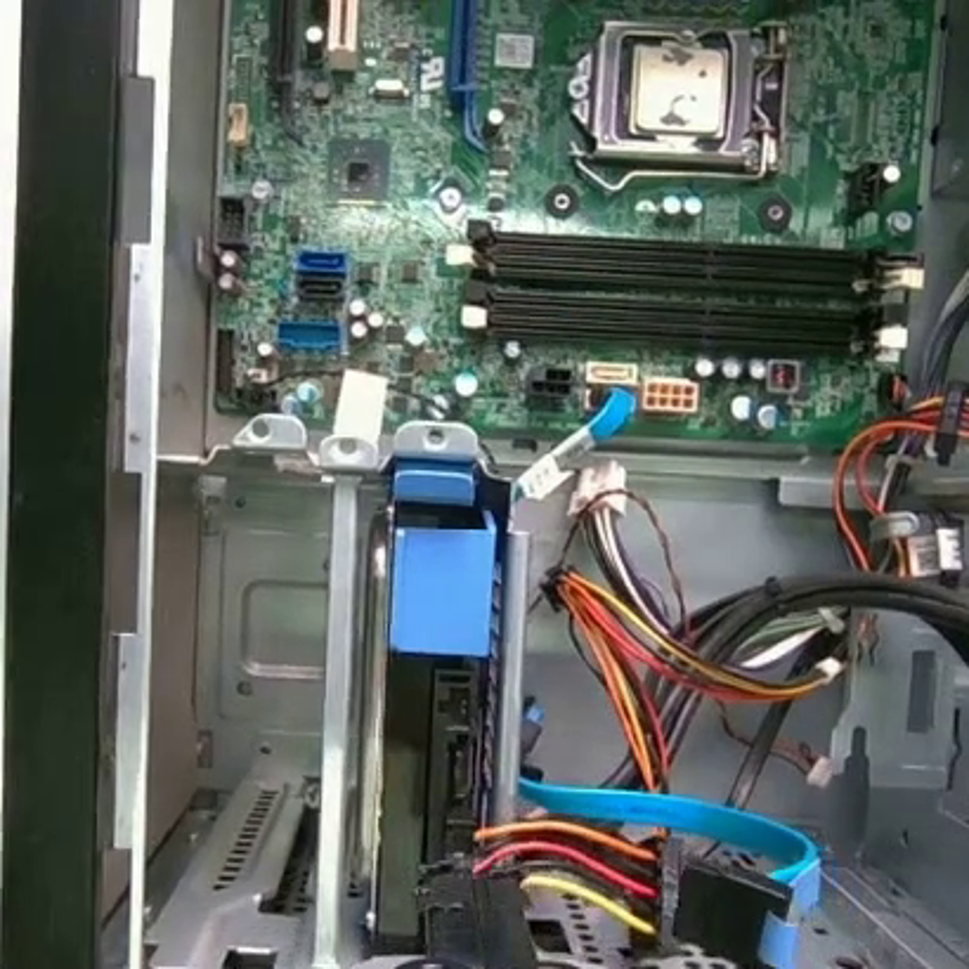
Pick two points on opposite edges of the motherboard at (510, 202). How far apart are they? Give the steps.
Actual size ≈ 24.4 cm
Edges: (221, 193), (917, 216)
Size in pixels = √((917 - 221)² + (216 - 193)²) = 696 px
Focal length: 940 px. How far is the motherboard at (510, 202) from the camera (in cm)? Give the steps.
Depth = focal length · actual size / size in pixels = 940 · 24.4 / 696 = 33.0 cm
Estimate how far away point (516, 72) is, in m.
0.32
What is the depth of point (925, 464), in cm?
30.9
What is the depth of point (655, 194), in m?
0.33
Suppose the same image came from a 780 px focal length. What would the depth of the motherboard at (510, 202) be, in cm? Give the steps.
Depth = focal length · actual size / size in pixels = 780 · 24.4 / 696 = 27.3 cm
